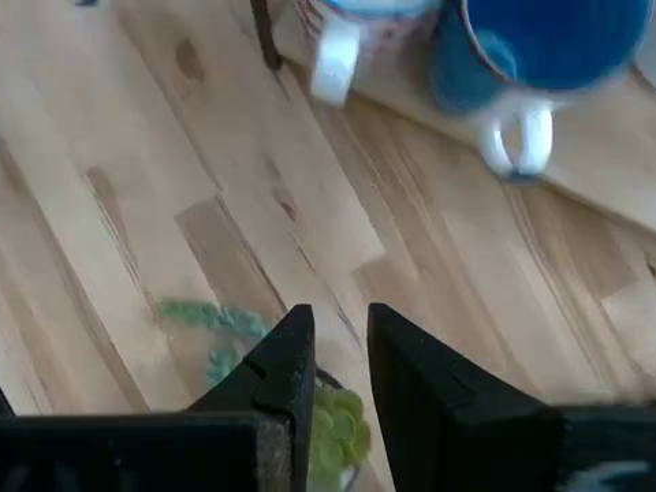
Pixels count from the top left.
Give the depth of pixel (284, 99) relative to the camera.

approx. 34.0 cm

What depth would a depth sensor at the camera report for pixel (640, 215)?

approx. 31.1 cm

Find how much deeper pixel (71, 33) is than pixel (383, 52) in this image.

approx. 9.5 cm

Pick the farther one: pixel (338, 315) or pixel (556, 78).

pixel (338, 315)

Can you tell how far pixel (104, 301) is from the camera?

approx. 33.1 cm

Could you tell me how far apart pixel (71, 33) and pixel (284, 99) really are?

approx. 17.2 cm

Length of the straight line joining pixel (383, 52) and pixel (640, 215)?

approx. 21.5 cm

